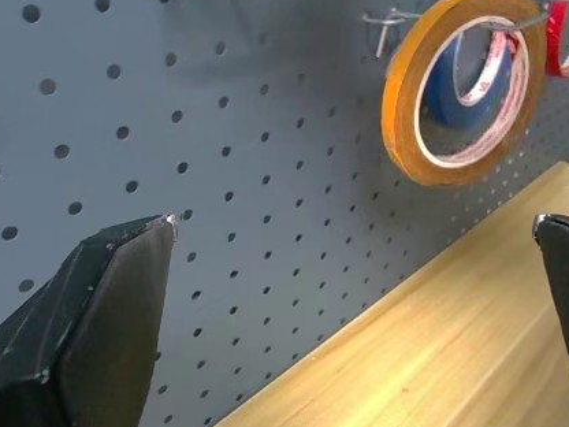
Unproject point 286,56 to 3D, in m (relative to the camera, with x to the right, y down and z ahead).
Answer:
(0.001, -0.073, 0.250)

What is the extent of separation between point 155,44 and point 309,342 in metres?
0.225

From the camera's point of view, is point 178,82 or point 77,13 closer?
point 77,13

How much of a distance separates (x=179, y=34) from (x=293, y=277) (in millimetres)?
161

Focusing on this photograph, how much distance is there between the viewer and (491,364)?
1.180 feet

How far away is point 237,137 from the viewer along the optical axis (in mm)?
250

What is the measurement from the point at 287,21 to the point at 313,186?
0.094 m

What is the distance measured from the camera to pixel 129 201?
0.223 metres

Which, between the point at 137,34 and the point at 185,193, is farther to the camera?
the point at 185,193

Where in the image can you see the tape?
(464,82)

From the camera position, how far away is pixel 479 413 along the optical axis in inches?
12.93

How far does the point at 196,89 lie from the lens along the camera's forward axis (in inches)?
8.82

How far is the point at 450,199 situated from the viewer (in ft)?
1.398

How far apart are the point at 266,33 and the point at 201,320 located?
0.146 m

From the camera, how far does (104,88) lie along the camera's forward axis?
0.649ft

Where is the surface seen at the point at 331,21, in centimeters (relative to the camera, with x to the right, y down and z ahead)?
(2.3, -9.5, 26.1)

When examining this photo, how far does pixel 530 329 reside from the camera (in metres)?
0.386

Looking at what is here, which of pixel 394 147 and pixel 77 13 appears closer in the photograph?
pixel 77 13
